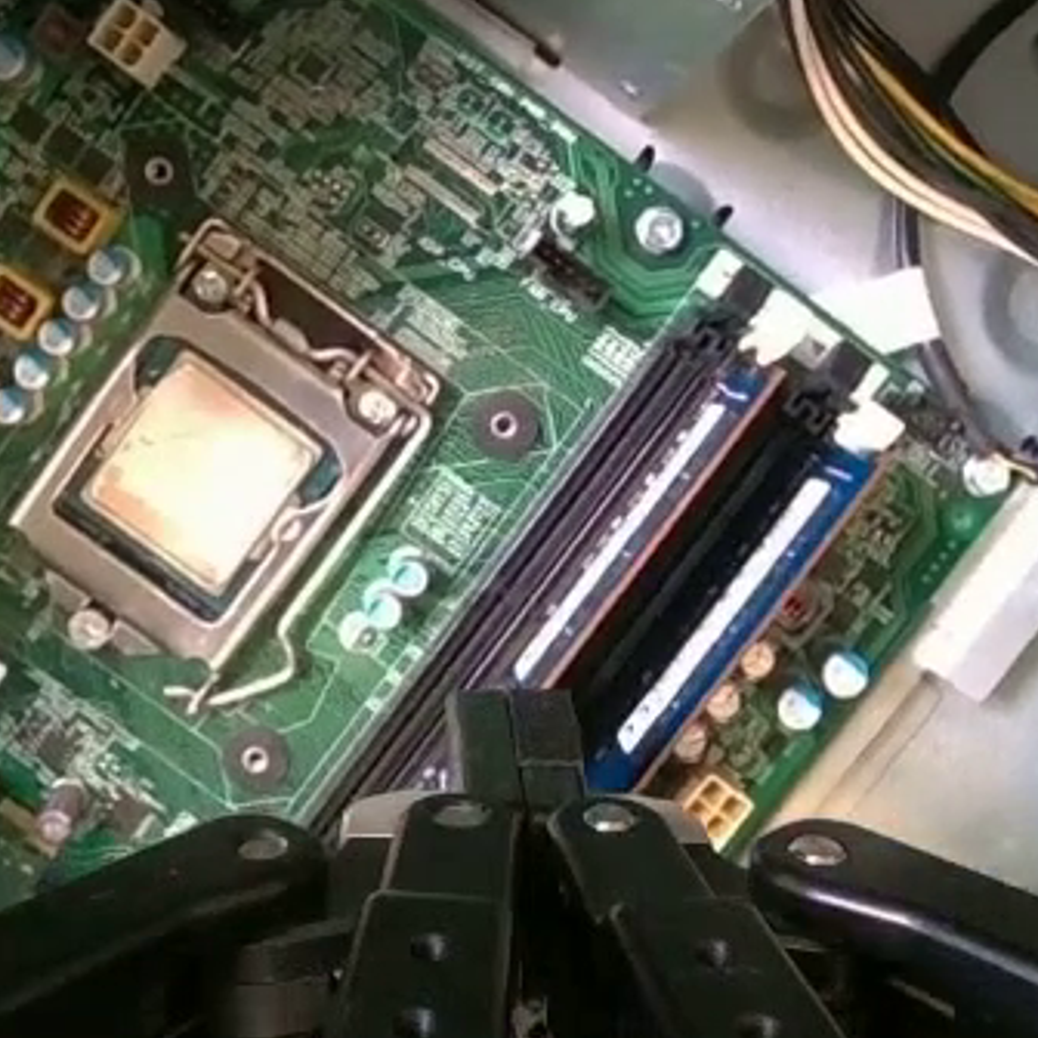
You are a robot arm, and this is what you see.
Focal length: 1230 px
Quick check: is the square silver processor chip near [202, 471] less than 0.07 m wide? True or false? -> true
In which horizontal direction must the square silver processor chip be translated to be centred in the frame? -> right
